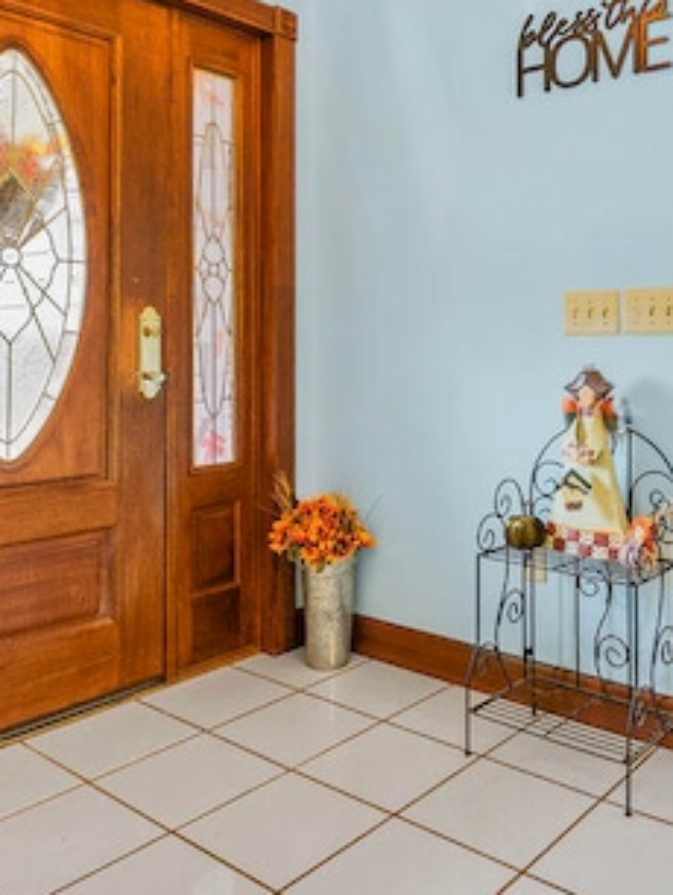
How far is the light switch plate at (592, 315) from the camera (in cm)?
254.7
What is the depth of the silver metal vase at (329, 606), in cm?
296.1
